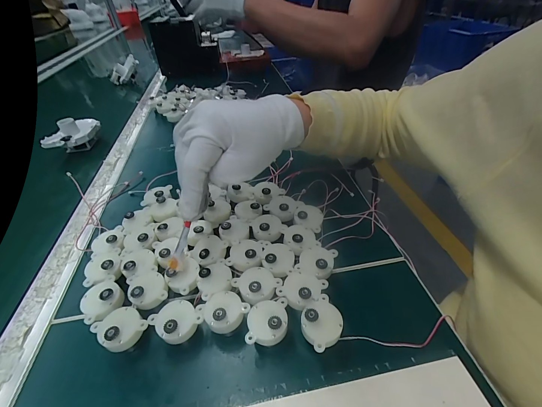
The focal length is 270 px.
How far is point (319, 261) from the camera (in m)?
0.249
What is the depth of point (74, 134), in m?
0.474
